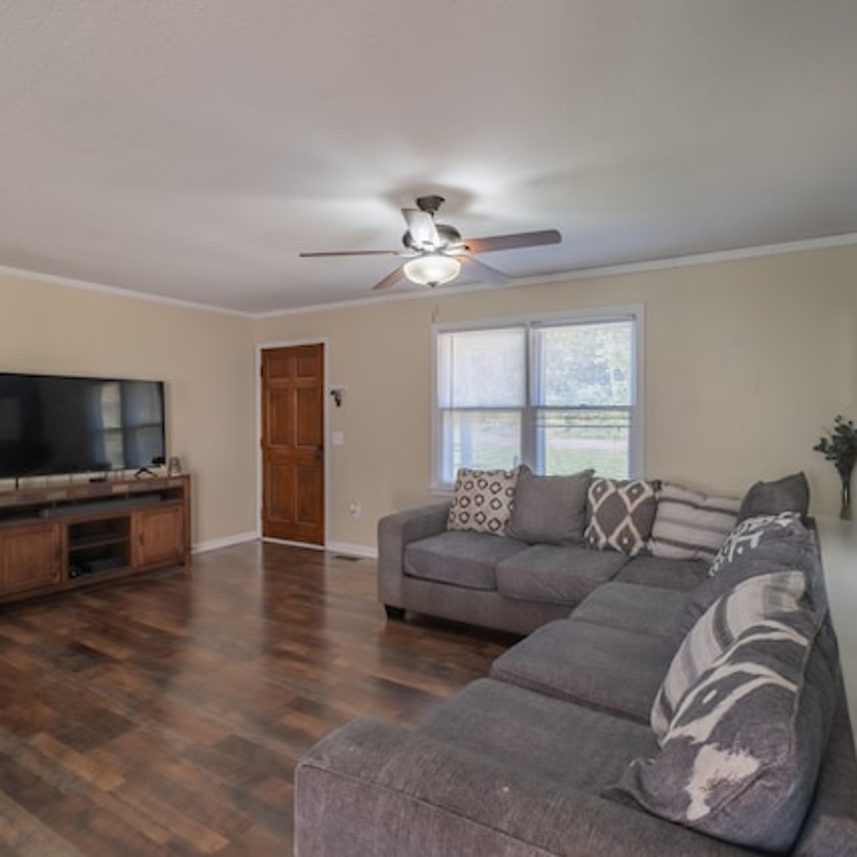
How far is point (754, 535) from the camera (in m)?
2.16
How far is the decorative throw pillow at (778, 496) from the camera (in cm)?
312.1
